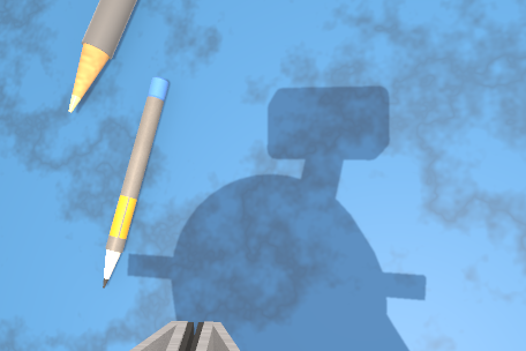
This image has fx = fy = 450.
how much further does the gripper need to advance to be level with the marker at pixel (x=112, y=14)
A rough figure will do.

17 cm or so.

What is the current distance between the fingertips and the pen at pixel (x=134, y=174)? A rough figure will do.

Looks like 15 cm.

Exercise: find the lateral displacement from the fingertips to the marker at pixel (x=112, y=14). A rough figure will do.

Close to 7 cm to the left.

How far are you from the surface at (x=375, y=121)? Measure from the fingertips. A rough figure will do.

Approximately 15 cm.

